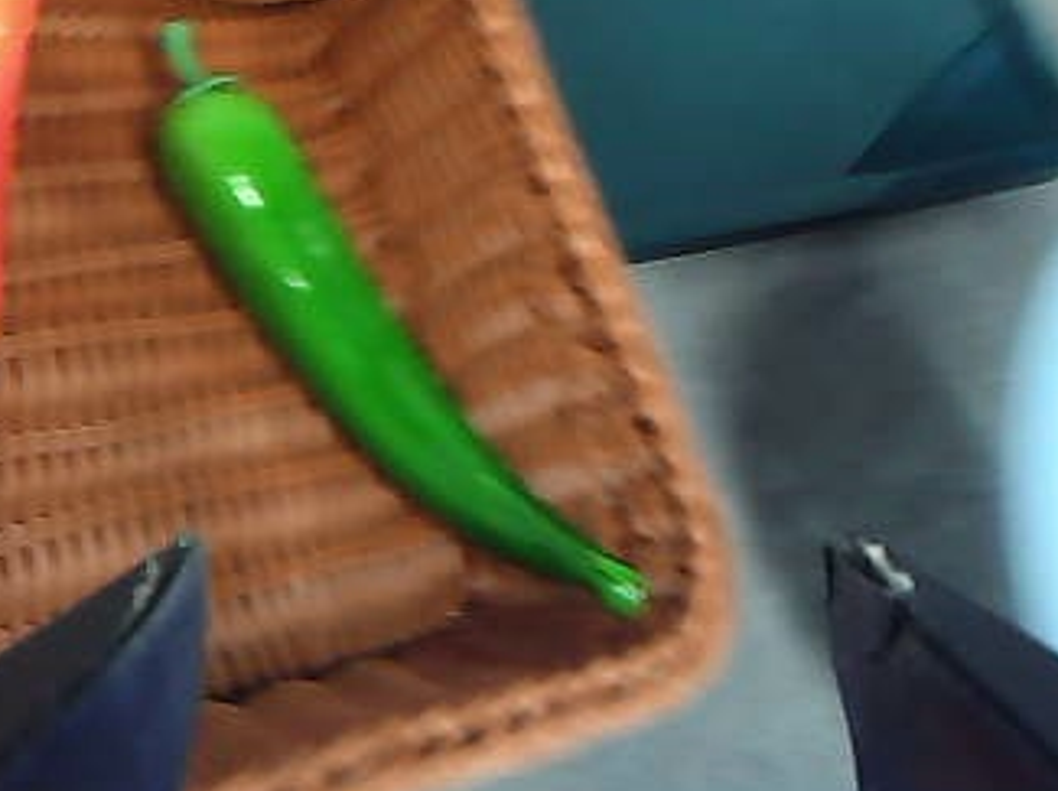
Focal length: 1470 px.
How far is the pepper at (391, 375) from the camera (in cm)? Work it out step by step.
True size ≈ 14.1 cm
Edge pixels: (174, 100), (549, 575)
Size in the image = √((549 - 174)² + (575 - 100)²) = 605 px
Depth = focal length × true size / size in the image = 1470 × 14.1 / 605 = 34.3 cm
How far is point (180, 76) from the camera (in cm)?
36.0
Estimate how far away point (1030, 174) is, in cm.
51.1
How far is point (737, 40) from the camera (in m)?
0.49
